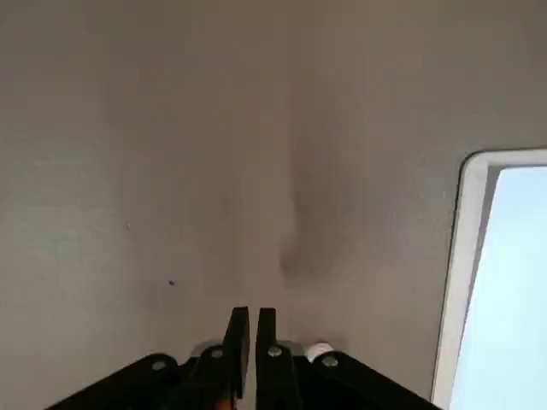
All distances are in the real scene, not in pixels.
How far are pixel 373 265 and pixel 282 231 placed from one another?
0.054 m

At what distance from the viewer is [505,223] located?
173 millimetres

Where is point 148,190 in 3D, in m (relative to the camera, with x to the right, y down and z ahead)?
(-0.065, -0.008, 0.169)

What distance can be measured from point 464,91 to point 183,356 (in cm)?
21.2

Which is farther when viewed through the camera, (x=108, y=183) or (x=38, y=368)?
(x=38, y=368)

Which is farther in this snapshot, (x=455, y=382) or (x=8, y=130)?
(x=455, y=382)

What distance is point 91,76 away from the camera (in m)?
0.152

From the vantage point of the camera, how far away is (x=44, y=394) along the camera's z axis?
0.212 metres

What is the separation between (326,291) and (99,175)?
0.445ft

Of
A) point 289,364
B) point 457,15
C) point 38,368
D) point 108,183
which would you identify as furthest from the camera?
point 38,368

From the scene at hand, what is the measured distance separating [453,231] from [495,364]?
9.7 cm

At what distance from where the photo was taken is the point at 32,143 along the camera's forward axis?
0.162m

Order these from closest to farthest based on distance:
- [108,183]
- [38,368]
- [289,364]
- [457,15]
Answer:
[289,364] → [457,15] → [108,183] → [38,368]

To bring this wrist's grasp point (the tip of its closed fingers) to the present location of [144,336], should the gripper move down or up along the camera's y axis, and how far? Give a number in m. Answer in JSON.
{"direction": "down", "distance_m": 0.023}

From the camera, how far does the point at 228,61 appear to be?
5.90 inches

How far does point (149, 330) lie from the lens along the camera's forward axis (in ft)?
0.645

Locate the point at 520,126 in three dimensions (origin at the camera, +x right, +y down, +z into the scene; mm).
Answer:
(119, -38, 158)

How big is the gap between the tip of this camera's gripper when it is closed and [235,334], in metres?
0.033

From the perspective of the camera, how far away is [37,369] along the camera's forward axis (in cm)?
20.6

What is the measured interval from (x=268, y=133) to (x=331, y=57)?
4.4cm

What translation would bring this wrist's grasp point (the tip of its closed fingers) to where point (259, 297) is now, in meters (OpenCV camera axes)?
(0.000, -0.002, 0.033)

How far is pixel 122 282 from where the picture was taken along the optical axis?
186 mm

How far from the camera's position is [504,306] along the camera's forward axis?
0.189 metres

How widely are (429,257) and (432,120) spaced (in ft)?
0.242

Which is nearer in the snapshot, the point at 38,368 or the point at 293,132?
the point at 293,132

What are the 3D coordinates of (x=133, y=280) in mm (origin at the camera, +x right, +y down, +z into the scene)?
(-79, 42, 186)

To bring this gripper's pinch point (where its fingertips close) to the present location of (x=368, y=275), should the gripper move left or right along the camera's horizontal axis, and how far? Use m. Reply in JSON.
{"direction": "right", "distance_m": 0.061}
